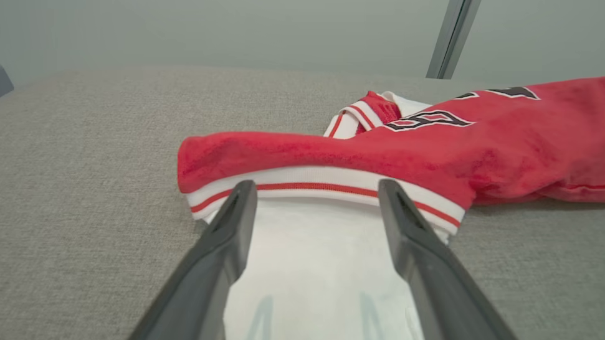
Along the viewing direction, how far away is the point at [81, 106] (millimeters)?
=> 298 mm.
Estimate the camera's range to the point at [235, 250]. (in millimeters)
=> 81 mm.
At what distance from the camera does the point at [137, 147] appear (millimeters)?
=> 243 mm.
Find which of the point at [108, 154] and the point at [82, 335] lies farther from the camera.
=> The point at [108, 154].
the depth at the point at [569, 20] (millimeters)?
=> 591 mm.
What is the direct line distance between the point at [137, 147] and the point at [81, 106] (millimeters)?
=> 107 mm.
In this picture, how far from the camera is the point at [552, 295] (millimeters)?
=> 153 mm.
